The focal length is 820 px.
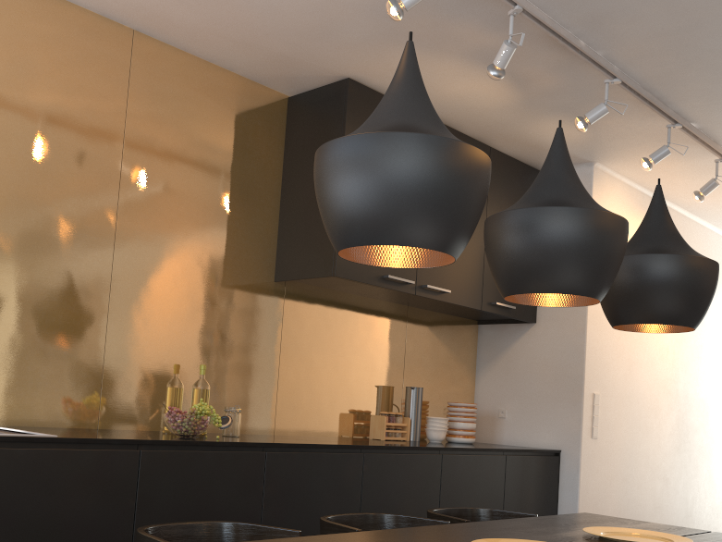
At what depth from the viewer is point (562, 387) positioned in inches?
212

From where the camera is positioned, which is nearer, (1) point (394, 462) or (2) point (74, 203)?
(2) point (74, 203)

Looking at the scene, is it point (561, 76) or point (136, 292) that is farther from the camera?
point (561, 76)

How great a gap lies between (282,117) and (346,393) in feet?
5.39

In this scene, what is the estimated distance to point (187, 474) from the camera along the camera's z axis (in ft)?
10.4

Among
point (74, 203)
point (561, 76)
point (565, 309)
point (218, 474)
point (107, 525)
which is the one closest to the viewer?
point (107, 525)

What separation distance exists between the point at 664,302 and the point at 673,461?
3994mm

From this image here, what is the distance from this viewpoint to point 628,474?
18.6ft

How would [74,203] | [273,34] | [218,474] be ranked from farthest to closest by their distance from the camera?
1. [273,34]
2. [74,203]
3. [218,474]

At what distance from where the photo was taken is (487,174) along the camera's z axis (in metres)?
1.86

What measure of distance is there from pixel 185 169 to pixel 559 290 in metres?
2.43

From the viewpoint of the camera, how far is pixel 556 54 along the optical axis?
3.99 m

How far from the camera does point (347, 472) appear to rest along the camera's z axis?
3840 mm

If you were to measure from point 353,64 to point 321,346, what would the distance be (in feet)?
5.17

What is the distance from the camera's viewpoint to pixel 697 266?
2746 millimetres

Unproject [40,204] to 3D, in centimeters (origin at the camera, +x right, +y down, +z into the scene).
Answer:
(-140, -29, 357)

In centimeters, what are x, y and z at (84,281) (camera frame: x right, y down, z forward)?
(-125, 5, 369)

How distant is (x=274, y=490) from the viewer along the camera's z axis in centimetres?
350

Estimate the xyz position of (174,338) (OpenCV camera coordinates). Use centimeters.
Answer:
(-92, 34, 401)

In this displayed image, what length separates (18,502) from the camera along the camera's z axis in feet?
8.79

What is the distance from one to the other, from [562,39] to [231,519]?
2.56 m

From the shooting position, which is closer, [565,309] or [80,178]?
[80,178]

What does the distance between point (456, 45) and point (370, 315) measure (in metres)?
1.78
